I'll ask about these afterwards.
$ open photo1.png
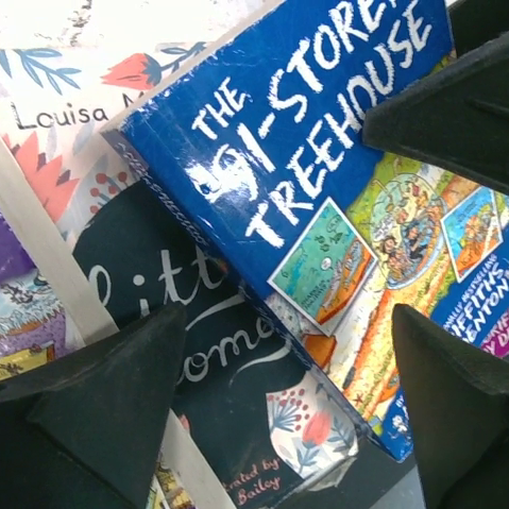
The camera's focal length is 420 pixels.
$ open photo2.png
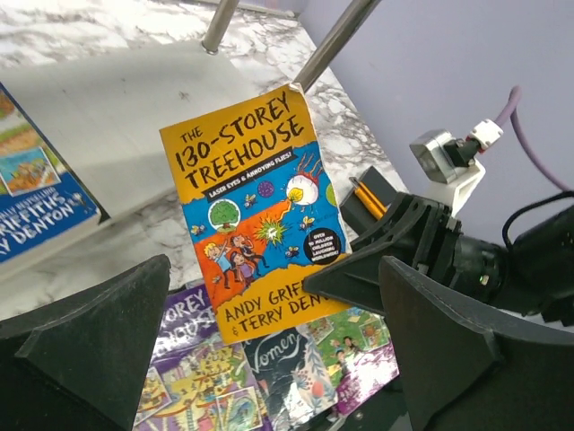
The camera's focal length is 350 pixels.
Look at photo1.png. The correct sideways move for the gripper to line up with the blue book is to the right.
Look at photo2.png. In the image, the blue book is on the left.
